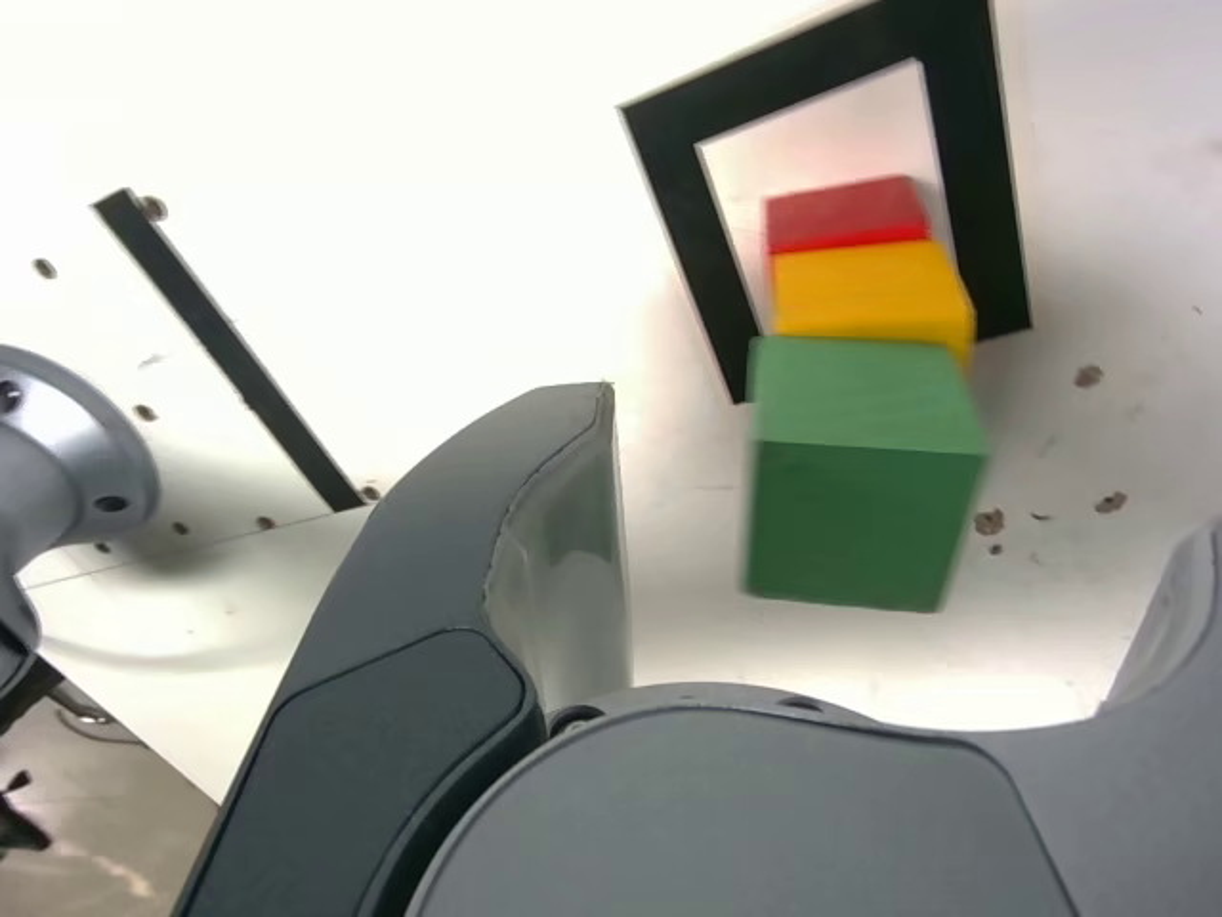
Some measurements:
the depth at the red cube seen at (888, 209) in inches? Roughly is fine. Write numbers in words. Eight inches
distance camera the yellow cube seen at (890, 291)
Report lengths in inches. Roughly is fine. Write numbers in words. Seven inches
